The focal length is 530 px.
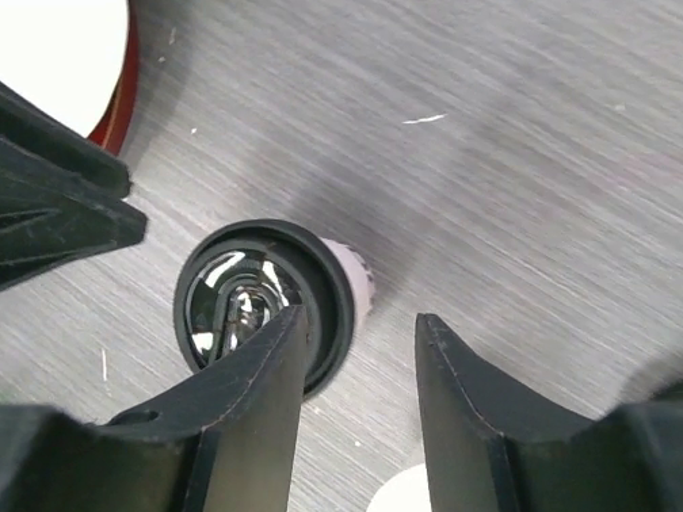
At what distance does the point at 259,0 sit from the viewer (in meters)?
0.353

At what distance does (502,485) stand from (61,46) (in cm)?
42.5

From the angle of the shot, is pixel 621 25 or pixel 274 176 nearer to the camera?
pixel 621 25

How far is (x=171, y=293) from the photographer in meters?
0.385

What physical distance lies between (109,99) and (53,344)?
199mm

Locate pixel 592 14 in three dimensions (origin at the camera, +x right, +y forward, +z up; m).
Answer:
(0.144, 0.297, 0.139)

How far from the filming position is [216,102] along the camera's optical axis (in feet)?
1.201

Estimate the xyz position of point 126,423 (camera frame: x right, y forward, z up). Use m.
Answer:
(-0.029, 0.074, -0.023)

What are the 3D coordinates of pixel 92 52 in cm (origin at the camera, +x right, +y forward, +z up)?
(-16.8, 36.8, 13.8)

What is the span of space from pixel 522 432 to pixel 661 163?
0.286 metres

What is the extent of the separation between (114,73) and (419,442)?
11.94 inches

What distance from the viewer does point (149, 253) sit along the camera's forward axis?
38.7 centimetres

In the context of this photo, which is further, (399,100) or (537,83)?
(399,100)

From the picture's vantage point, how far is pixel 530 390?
8.8cm

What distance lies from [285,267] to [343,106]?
0.155 m

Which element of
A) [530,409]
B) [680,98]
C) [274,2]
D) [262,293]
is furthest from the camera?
[274,2]

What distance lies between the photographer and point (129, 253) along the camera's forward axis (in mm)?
392

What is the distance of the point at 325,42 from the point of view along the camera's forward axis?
1.122ft

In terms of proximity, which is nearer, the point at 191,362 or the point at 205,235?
the point at 191,362

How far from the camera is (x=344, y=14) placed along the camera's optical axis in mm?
338

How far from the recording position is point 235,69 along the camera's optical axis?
14.20 inches

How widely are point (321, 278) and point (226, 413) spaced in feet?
0.507

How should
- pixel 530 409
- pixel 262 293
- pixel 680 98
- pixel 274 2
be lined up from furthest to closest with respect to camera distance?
pixel 274 2 → pixel 680 98 → pixel 262 293 → pixel 530 409
